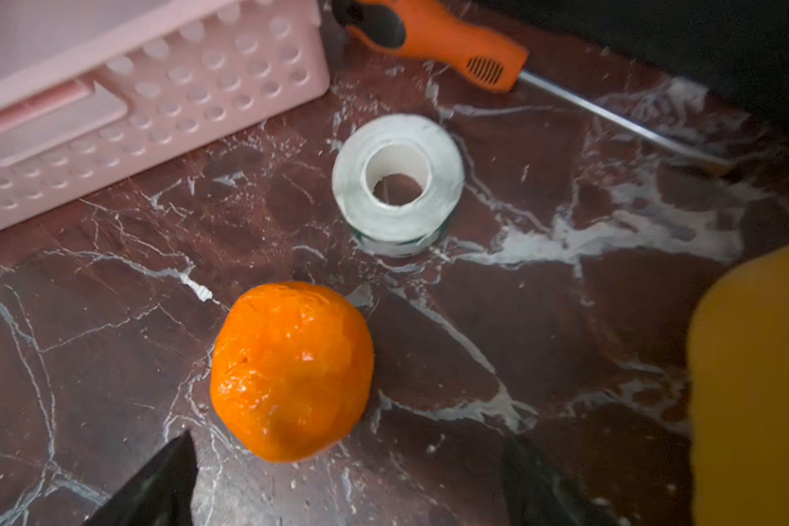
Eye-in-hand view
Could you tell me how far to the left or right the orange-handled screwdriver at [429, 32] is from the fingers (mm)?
Something like 38 mm to the right.
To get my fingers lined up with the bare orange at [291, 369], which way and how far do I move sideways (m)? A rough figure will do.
0.02 m to the left, approximately.
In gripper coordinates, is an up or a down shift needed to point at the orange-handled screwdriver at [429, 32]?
Move up.
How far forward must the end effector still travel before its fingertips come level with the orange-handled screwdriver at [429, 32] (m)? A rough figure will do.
Looks like 0.13 m.
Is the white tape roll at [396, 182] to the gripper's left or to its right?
I'd say right.
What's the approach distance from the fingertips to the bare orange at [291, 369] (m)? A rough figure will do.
Approx. 0.03 m.
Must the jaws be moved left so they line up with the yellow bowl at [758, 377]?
no
